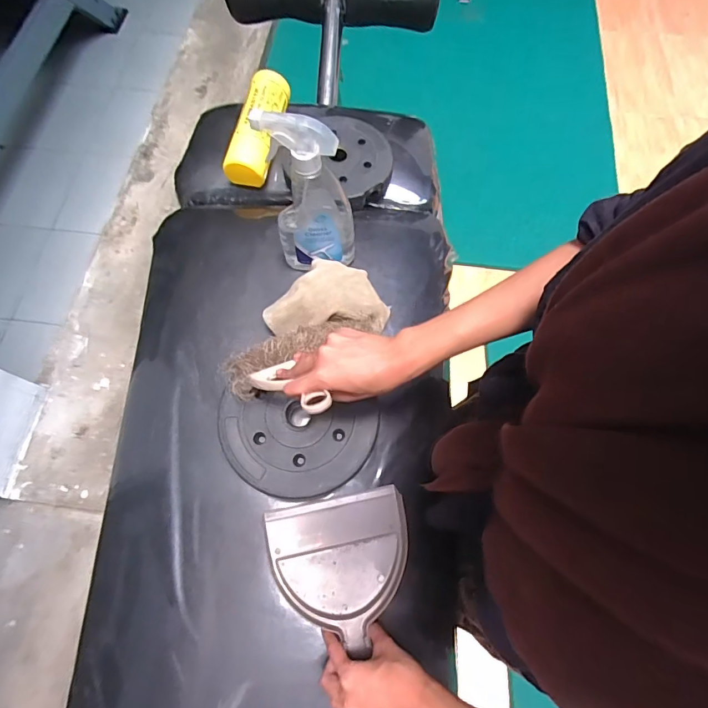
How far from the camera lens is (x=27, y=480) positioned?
108.8cm

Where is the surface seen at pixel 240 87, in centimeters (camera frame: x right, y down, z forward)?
(-38.6, -90.7, 149.8)

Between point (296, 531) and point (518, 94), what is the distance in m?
1.821

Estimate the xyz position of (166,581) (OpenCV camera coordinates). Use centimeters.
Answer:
(-21.7, 26.4, 52.2)

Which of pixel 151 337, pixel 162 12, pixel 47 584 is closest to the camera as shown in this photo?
pixel 151 337

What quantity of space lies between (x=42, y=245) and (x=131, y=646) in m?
1.458

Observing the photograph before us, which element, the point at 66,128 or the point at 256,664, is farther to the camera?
the point at 66,128

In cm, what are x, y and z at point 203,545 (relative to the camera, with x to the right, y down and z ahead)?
(-17.3, 22.2, 51.9)

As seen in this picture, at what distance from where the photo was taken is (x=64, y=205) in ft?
5.579

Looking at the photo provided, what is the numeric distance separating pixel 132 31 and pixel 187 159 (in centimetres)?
141.5

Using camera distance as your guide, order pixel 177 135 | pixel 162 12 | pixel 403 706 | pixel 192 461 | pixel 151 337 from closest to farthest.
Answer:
pixel 403 706, pixel 192 461, pixel 151 337, pixel 177 135, pixel 162 12

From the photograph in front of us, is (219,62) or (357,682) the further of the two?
(219,62)

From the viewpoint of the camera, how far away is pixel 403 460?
1.874 ft

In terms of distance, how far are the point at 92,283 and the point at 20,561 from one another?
0.721 m

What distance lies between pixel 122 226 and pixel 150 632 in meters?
1.168

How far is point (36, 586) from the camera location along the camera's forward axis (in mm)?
1055

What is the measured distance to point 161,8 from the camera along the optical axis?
1.669 meters

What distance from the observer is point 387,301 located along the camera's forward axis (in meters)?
0.617

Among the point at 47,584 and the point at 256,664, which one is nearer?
the point at 256,664

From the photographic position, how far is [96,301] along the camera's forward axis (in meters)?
1.239

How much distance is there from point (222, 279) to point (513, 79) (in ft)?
5.255

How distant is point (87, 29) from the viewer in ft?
5.566

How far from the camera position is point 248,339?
59.1cm
